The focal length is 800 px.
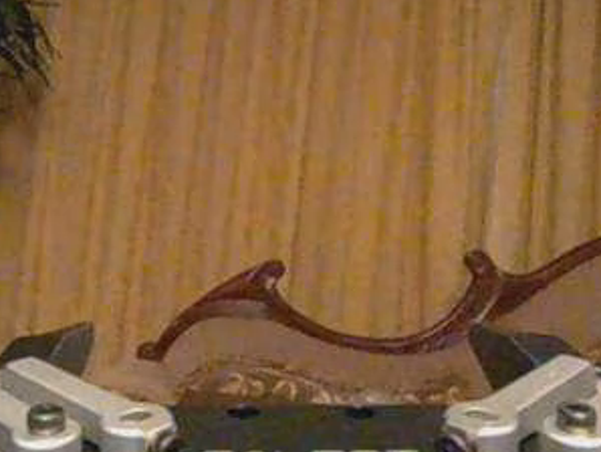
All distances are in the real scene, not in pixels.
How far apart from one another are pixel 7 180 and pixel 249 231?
0.840m

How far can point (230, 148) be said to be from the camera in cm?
266.5

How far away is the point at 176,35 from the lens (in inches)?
104.03

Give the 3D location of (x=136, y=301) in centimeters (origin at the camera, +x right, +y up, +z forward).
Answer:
(-55.9, -25.2, 267.9)

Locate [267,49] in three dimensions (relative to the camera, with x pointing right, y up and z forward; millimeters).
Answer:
(-115, 602, 2656)

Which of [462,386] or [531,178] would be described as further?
[531,178]

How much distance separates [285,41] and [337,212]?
23.92 inches

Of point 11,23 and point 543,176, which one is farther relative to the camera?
point 543,176

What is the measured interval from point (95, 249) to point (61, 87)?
564 millimetres

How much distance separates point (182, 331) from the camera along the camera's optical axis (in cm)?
213.8

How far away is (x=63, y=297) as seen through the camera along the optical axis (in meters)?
2.662

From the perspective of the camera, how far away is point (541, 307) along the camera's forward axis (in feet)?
7.148

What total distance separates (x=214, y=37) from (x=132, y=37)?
284mm

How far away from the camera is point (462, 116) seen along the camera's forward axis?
267.9 centimetres

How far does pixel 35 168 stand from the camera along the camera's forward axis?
8.635ft

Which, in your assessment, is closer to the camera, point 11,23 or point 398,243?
point 11,23

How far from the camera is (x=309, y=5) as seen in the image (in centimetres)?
266.0

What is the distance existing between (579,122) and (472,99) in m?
0.365

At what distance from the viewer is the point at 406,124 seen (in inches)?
105.74

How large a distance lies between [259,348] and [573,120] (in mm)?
1369

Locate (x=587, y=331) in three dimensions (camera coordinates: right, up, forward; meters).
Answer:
(0.727, -0.264, 2.102)
